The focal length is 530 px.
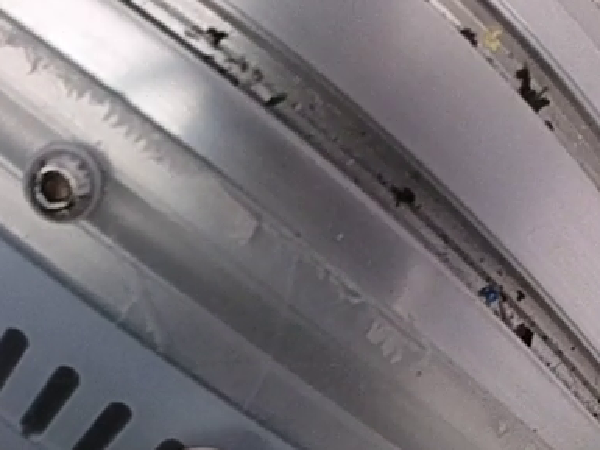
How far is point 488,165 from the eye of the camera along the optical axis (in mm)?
83

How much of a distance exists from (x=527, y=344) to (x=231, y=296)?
56 millimetres

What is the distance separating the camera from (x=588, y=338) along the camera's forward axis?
9.3 cm

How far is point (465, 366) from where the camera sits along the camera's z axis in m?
0.090

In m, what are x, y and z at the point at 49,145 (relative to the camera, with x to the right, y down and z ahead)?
(-0.036, -0.012, 0.071)

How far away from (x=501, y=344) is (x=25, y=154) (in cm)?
8.6

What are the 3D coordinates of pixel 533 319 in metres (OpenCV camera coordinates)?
(0.044, 0.017, 0.092)

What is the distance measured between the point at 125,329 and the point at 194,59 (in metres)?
0.043

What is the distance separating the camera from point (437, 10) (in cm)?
7.7

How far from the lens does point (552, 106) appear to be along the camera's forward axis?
84mm

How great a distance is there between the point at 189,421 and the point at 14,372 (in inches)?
1.24

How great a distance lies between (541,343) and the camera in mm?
93

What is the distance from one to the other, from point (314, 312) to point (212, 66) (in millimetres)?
41

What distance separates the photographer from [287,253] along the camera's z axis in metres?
0.081

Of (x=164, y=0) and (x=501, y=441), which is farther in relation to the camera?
(x=501, y=441)

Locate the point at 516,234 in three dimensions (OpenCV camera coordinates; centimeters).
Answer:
(3.7, 0.1, 8.7)

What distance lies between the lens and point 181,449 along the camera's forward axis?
86 mm

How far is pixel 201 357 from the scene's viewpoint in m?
0.083

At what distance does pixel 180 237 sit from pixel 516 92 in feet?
0.194
